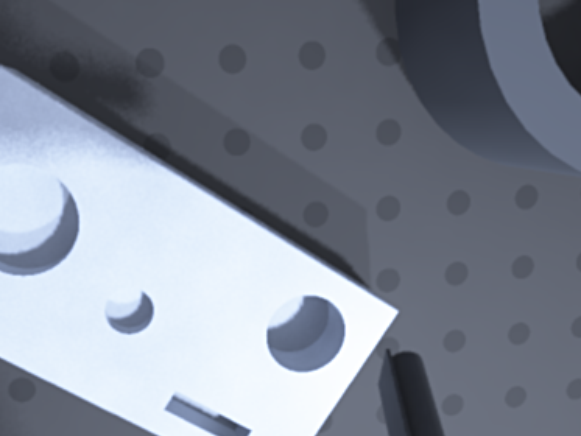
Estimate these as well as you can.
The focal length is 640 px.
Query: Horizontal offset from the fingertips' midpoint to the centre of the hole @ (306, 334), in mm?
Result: about 45 millimeters
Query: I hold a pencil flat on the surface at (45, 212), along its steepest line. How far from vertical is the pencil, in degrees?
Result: about 90°
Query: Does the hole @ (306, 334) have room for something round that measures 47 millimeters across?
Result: nope
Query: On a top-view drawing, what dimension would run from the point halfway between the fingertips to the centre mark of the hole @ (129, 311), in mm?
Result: about 13 millimeters
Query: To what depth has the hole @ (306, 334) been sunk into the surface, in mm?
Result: about 17 millimeters
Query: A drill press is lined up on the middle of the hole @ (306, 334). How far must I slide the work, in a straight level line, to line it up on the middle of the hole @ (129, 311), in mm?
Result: about 52 millimeters
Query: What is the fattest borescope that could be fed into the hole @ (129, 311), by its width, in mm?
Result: about 14 millimeters
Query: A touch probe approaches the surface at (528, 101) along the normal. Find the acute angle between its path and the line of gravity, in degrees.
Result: about 0°
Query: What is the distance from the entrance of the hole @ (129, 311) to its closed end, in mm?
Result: about 6 millimeters
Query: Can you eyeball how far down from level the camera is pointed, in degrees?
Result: about 73°
